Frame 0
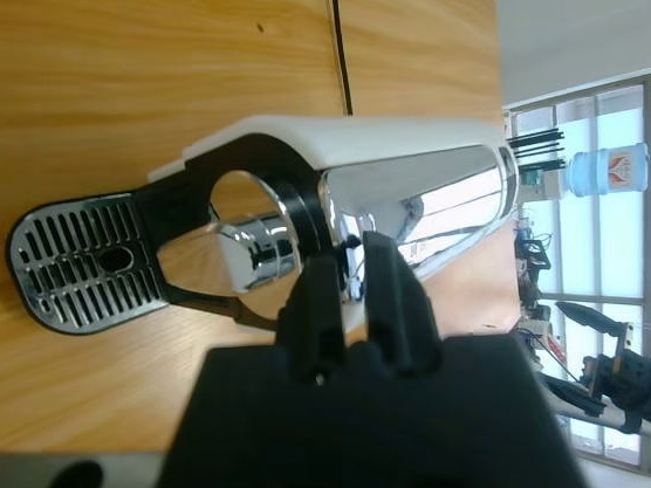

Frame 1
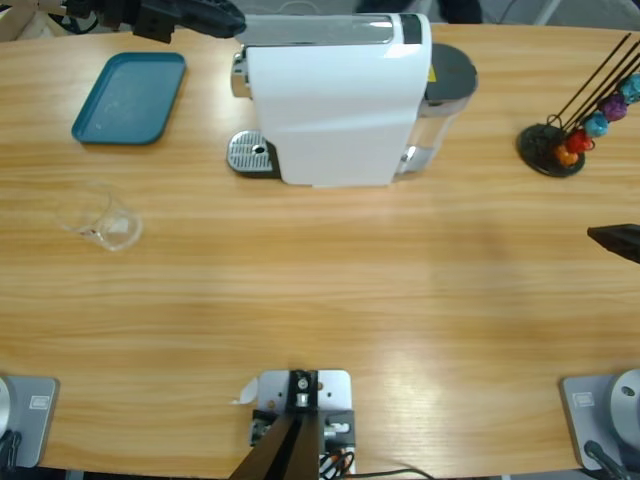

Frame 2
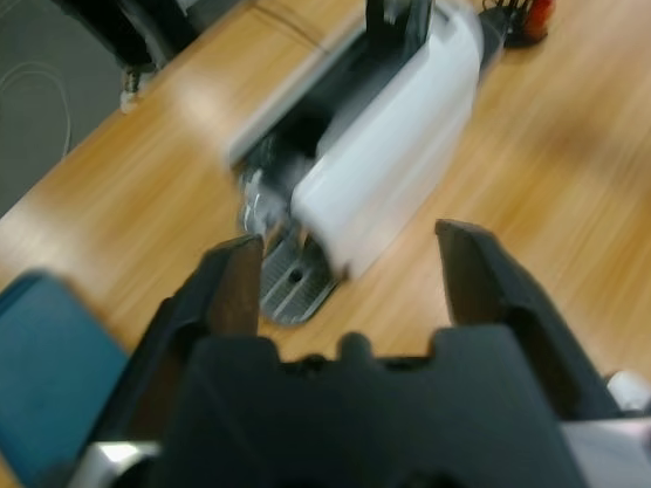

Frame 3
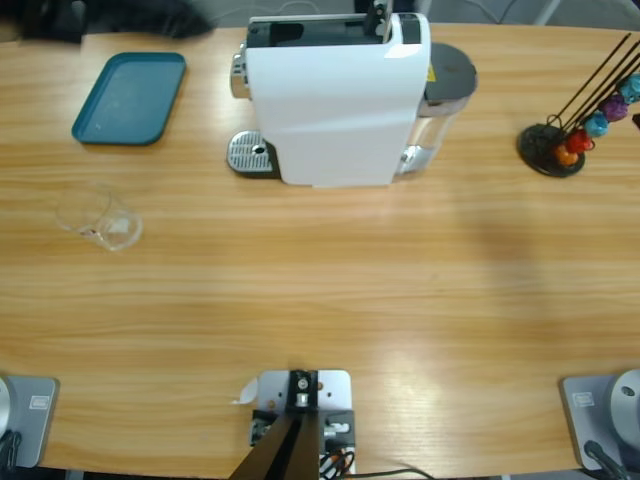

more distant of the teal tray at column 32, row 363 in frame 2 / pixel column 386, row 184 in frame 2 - The teal tray at column 32, row 363 in frame 2
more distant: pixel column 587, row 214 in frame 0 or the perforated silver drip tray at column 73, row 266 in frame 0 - Pixel column 587, row 214 in frame 0
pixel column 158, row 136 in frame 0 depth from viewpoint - 0.293m
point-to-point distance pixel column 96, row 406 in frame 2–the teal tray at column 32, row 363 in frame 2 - 0.098m
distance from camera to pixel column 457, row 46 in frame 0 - 0.686m
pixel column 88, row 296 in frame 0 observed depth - 0.233m
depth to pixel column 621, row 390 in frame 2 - 0.321m
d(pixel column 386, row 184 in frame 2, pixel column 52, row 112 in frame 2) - 1.822m
